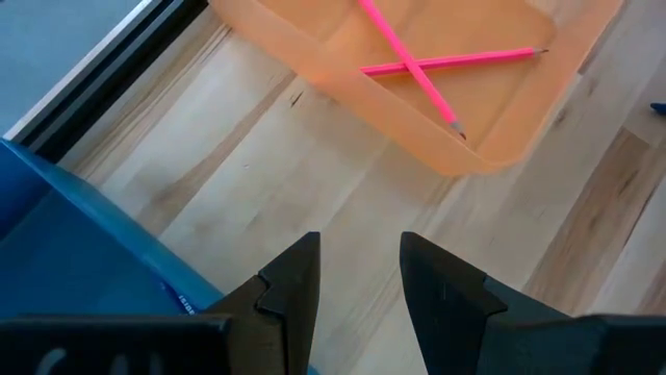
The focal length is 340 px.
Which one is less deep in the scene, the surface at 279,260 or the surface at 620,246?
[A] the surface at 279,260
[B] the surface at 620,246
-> A
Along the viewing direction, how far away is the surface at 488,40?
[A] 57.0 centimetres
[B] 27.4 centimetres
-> B
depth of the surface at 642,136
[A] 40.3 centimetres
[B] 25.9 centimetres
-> B
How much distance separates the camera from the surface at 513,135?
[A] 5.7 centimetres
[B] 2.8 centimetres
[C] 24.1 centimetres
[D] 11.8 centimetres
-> C
